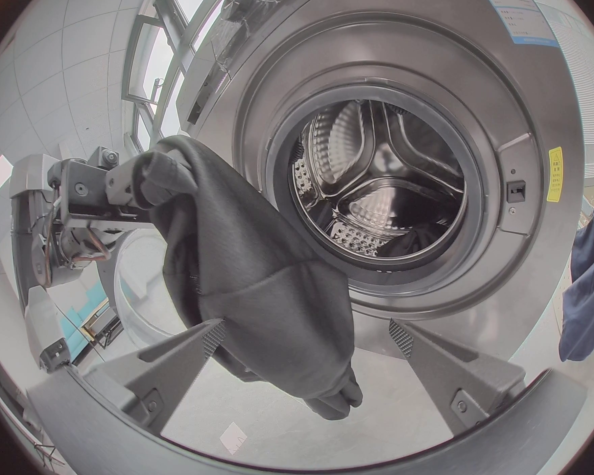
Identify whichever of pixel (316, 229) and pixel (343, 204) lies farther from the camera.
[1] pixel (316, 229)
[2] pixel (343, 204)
2
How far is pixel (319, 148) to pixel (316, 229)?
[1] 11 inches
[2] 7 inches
1
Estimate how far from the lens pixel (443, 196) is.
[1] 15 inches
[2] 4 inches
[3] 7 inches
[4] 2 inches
1
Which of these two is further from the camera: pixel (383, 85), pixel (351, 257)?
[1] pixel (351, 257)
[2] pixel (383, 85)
1
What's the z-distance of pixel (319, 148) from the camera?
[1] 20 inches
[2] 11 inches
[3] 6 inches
1
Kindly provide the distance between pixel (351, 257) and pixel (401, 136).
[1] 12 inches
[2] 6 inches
1
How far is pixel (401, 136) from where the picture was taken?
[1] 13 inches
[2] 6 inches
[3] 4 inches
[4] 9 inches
1
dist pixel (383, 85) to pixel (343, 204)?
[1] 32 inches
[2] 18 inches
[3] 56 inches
2
